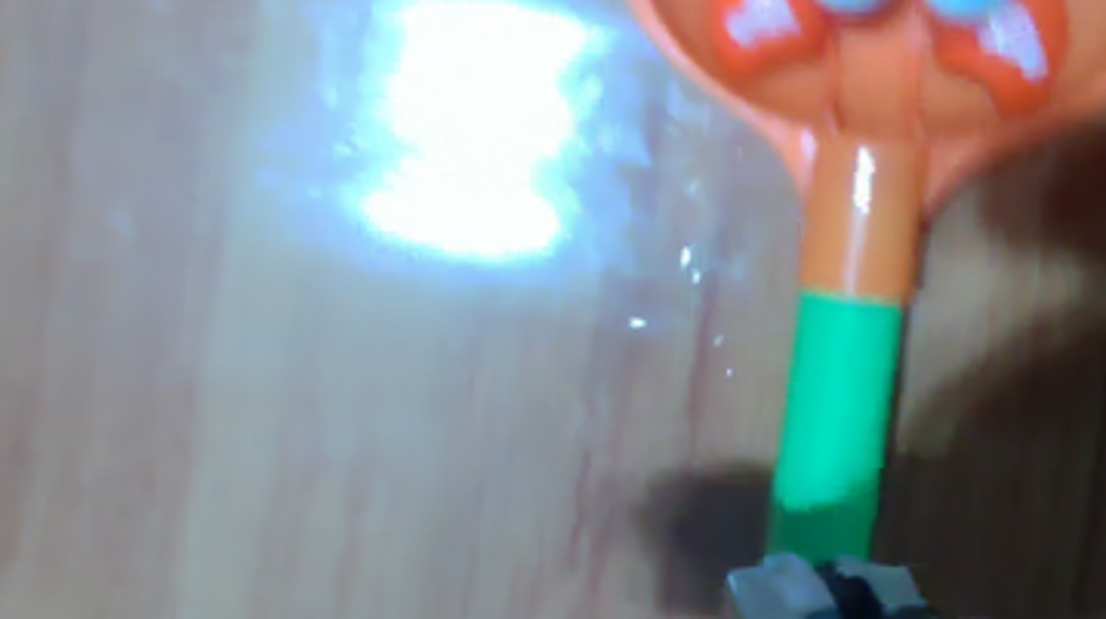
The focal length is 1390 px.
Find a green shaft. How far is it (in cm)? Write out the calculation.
Position in the image: (839, 386)
Edges: (785, 422), (886, 438)
Apparent size = sqrt((886 - 785)^2 + (438 - 422)^2) = 102 px
Real size ≈ 1.8 cm
Depth = focal length * real size / apparent size = 1390 * 1.8 / 102 = 24.5 cm
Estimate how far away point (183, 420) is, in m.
0.297
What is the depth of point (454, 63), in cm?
28.2
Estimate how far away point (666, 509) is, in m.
0.289
